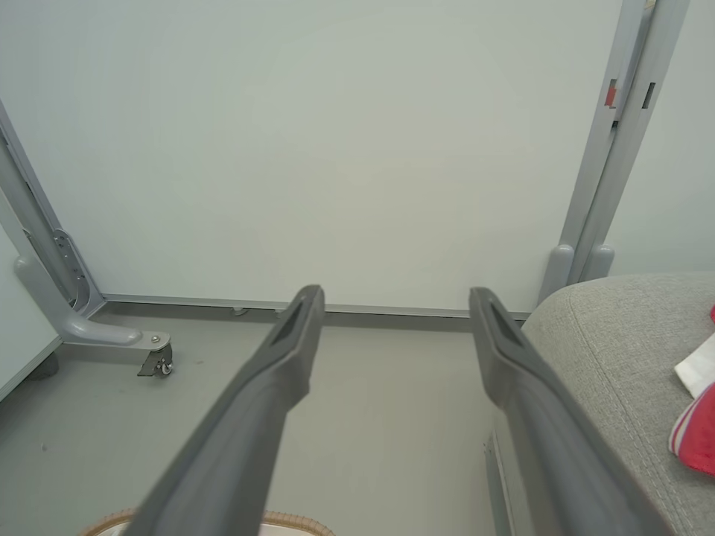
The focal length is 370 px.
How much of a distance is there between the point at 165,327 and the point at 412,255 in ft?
1.79

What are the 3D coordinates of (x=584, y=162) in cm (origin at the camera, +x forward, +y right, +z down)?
(50.8, 33.4, -15.6)

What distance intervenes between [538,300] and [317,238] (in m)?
0.41

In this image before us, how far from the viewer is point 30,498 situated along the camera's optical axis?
0.51 metres

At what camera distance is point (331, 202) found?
594 millimetres

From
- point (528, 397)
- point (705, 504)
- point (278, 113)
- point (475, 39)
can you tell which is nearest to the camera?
point (528, 397)

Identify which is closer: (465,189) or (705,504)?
(705,504)

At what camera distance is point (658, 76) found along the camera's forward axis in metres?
0.44

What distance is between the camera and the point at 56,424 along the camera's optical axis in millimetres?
610

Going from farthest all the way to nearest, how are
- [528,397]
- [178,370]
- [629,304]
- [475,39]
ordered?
1. [178,370]
2. [475,39]
3. [629,304]
4. [528,397]

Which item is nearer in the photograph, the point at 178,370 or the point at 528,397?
the point at 528,397

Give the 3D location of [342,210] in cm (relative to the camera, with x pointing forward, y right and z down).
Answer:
(59.9, -2.3, -9.5)

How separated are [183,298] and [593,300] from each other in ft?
2.33

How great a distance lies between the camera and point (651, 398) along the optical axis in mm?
228

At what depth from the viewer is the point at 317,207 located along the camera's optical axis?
1.975 feet

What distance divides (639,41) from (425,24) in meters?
0.28

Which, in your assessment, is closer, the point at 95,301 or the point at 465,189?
the point at 465,189

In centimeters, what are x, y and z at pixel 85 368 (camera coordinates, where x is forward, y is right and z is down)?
(70.8, -51.3, 19.0)

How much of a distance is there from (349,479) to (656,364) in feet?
1.35

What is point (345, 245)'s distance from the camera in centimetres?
63.2

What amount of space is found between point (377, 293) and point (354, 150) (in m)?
0.27

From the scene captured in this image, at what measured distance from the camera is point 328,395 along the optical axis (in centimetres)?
62.1

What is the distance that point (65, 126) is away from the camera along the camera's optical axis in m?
0.58
